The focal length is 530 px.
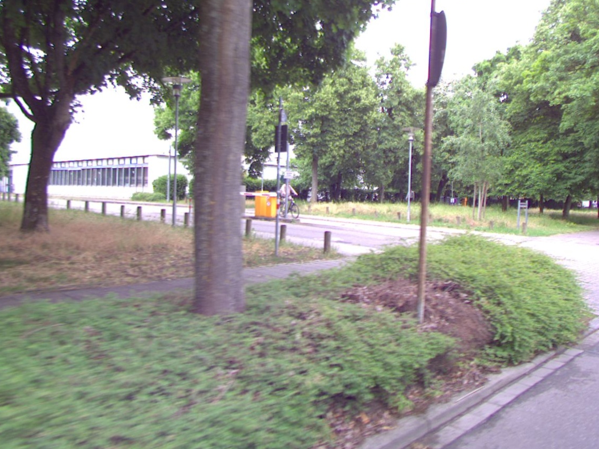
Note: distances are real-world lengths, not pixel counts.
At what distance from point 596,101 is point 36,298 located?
2645 centimetres

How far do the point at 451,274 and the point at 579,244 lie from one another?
14694 mm

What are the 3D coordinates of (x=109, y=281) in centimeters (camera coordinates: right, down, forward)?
(-270, 78, 753)

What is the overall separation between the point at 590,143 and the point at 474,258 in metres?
25.8

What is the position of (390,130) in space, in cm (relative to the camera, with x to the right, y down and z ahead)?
(627, -627, 3621)

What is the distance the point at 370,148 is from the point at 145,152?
22.0 m

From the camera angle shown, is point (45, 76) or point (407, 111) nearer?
point (45, 76)

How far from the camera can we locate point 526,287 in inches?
221

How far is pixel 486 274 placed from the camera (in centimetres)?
551

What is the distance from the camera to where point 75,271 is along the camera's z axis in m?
7.84

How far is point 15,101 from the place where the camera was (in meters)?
12.1

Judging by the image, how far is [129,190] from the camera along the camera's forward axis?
50.3 metres

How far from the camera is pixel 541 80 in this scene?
23241 millimetres

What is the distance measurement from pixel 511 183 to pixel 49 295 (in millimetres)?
29654

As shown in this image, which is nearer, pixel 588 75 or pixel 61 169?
pixel 588 75

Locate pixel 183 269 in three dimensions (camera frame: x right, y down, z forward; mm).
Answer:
(-1954, 719, 8902)

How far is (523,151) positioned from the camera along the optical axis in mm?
32113

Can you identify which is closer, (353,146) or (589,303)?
(589,303)

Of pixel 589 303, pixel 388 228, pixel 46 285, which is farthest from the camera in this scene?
pixel 388 228

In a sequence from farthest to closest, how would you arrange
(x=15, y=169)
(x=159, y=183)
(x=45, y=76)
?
(x=15, y=169) → (x=159, y=183) → (x=45, y=76)

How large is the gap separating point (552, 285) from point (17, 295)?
6263 millimetres

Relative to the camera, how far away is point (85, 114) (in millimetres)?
11126

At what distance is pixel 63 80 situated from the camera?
399 inches
